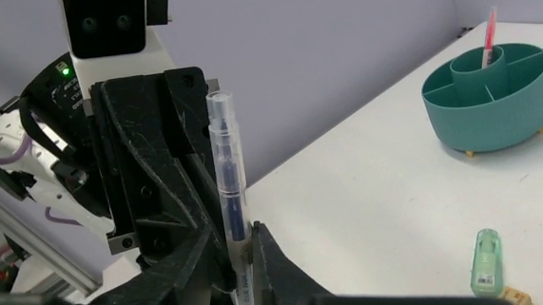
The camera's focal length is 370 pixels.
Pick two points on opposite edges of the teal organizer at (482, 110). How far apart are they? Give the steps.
Real size ≈ 14.4 cm
Opposite edges: (479, 48), (493, 150)
Apparent size = sqrt((493 - 479)^2 + (150 - 48)^2) = 103 px
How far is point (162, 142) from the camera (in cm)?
18.6
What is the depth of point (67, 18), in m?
0.187
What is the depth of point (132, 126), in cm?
18.6
